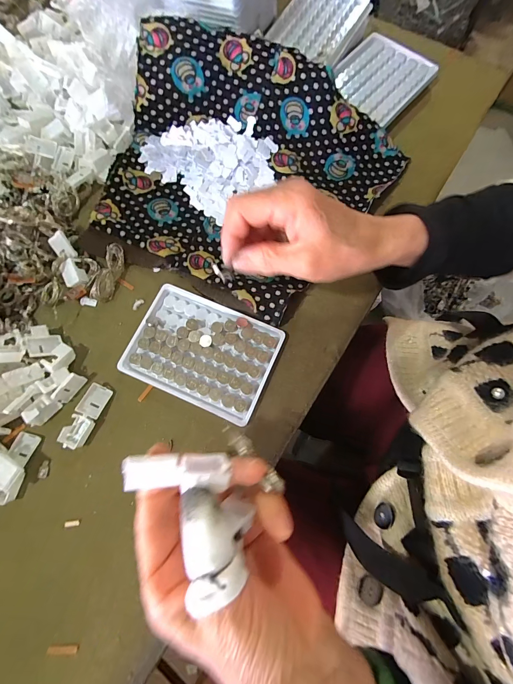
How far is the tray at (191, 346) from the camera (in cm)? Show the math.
Edges: (140, 323), (266, 381)
Physical size ≈ 12.9 cm
Size in pixels = √((266 − 140)² + (381 − 323)²) = 139 px
Focal length ≈ 320 px
Distance = focal length × physical size ÷ size in pixels = 320 × 12.9 ÷ 139 = 29.7 cm
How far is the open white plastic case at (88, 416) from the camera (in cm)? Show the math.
Edges: (103, 386), (64, 448)
Physical size ≈ 6.5 cm
Size in pixels = √((103 − 64)² + (448 − 386)²) = 73 px
Distance = focal length × physical size ÷ size in pixels = 320 × 6.5 ÷ 73 = 28.5 cm
